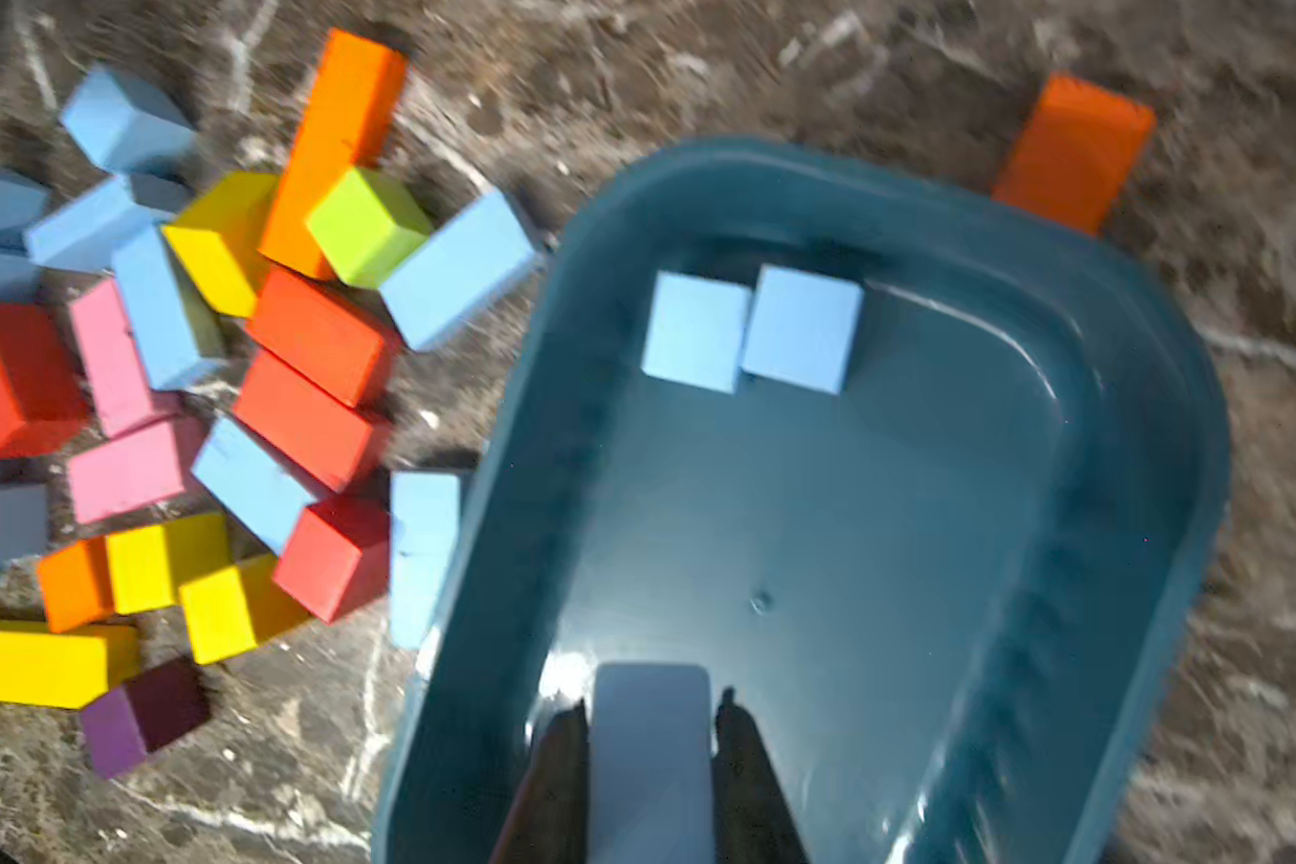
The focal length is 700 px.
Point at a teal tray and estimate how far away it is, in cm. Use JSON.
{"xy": [1209, 458], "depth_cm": 15.2}
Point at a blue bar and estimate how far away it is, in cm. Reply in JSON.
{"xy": [649, 793], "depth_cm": 6.9}
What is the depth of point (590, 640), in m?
0.25
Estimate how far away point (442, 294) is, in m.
0.26
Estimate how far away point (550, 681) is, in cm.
25.6
